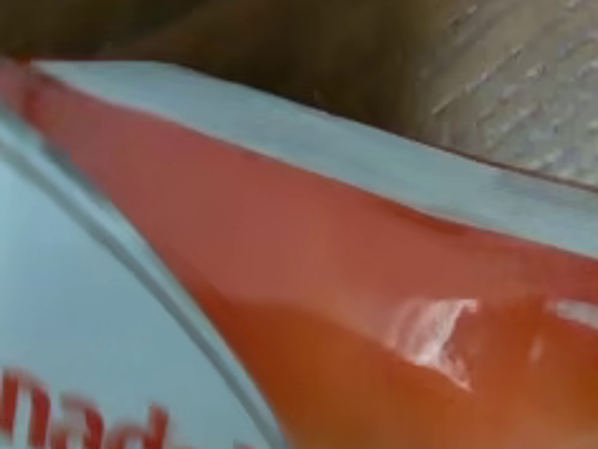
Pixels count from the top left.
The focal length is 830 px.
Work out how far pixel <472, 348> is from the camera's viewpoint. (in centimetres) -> 7.0 cm
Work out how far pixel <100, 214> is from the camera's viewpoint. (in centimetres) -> 7.3 cm
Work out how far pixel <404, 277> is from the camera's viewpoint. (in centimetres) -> 7.0 cm
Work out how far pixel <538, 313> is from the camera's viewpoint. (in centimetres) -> 7.0 cm
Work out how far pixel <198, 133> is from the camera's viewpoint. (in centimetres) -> 7.3 cm
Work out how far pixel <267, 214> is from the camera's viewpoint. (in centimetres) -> 7.1 cm
